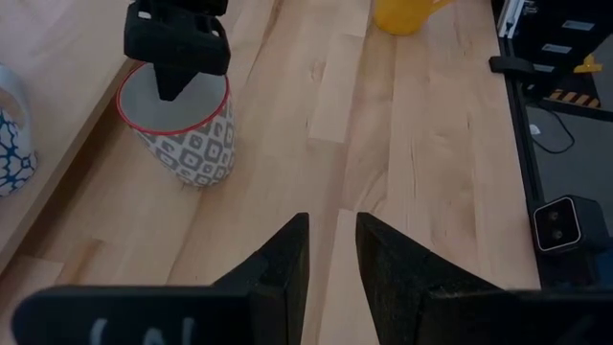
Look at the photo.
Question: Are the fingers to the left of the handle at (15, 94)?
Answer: no

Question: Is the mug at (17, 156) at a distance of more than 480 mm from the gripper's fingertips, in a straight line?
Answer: no

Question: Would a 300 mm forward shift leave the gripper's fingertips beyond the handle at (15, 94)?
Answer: yes

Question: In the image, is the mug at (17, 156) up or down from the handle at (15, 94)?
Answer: down

